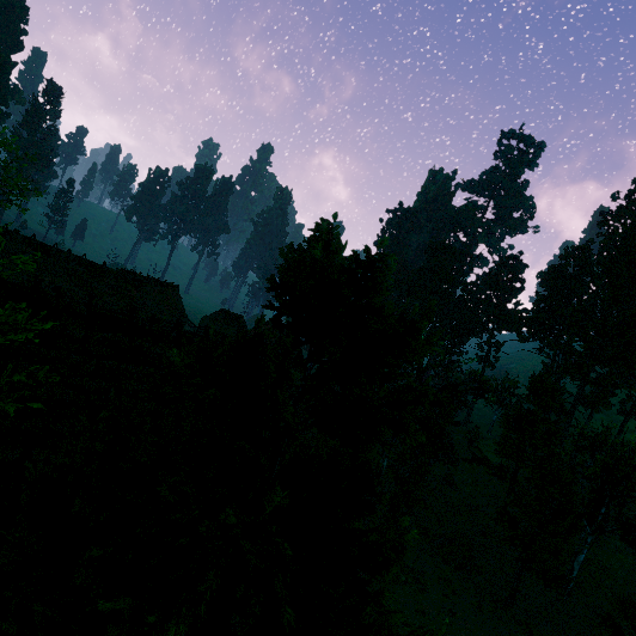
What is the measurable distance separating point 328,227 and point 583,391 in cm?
5909

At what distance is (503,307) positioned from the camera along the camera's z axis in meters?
63.3

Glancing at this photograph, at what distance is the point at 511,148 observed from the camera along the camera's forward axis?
81.1 metres

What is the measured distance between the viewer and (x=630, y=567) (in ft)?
92.2

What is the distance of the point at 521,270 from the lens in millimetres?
66355

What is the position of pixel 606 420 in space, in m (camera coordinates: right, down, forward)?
(50.33, 17.79, 67.90)

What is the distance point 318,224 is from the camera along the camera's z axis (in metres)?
4.94

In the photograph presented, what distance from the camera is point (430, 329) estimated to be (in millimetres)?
64991

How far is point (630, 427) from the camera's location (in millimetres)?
64844

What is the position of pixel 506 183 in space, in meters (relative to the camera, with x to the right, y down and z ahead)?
(39.02, -27.95, 80.64)

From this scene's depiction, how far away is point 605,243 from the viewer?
5693 centimetres

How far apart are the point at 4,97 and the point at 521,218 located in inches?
3999

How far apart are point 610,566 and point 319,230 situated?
36937 millimetres

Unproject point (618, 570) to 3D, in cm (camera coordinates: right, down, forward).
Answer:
(2147, 1806, 2774)

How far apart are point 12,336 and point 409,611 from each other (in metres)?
20.2

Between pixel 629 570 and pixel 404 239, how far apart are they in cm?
6116

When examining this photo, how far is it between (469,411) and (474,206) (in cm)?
4300

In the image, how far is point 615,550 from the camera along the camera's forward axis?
98.0 ft
